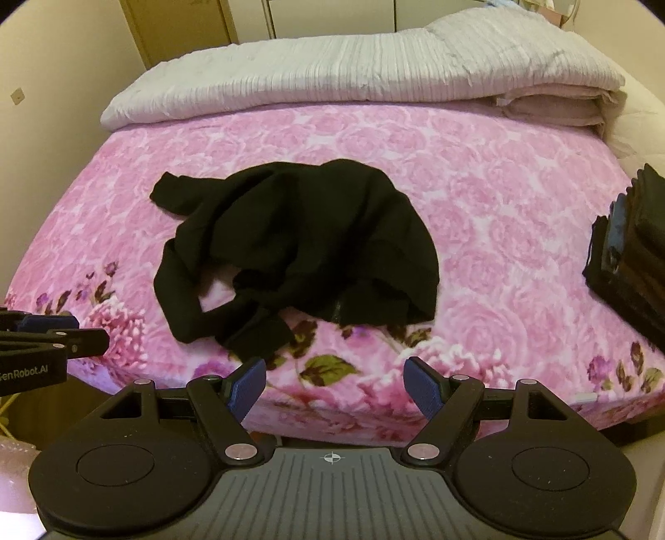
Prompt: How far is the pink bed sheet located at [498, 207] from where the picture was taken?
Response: 57.2 cm

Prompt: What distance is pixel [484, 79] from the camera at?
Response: 66.8 cm

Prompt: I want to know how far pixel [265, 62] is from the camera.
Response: 86.3 cm

